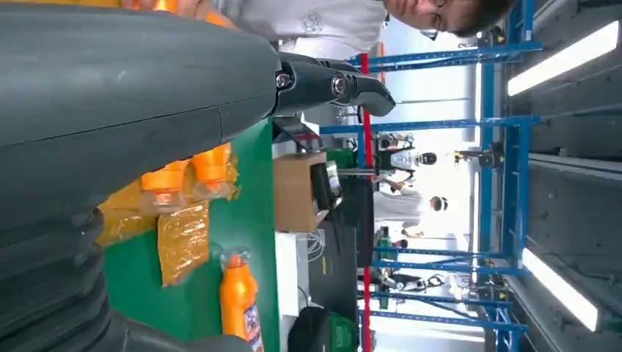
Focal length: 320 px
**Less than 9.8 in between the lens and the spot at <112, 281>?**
No

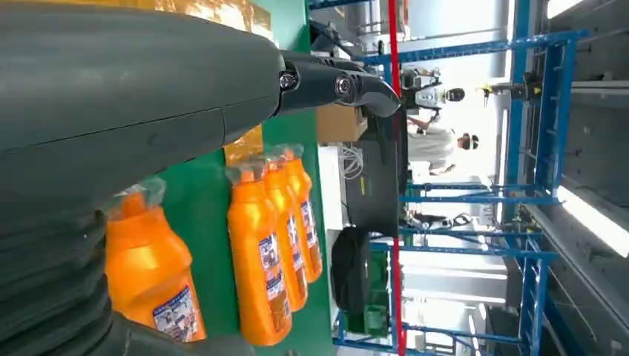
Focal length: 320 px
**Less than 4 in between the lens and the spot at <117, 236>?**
No

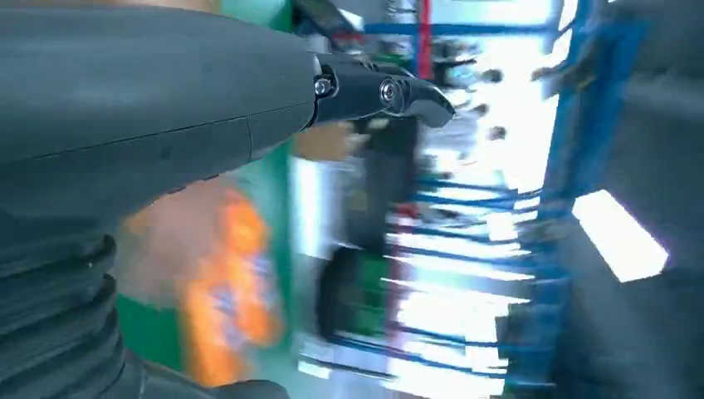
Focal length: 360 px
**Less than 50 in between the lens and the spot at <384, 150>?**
Yes

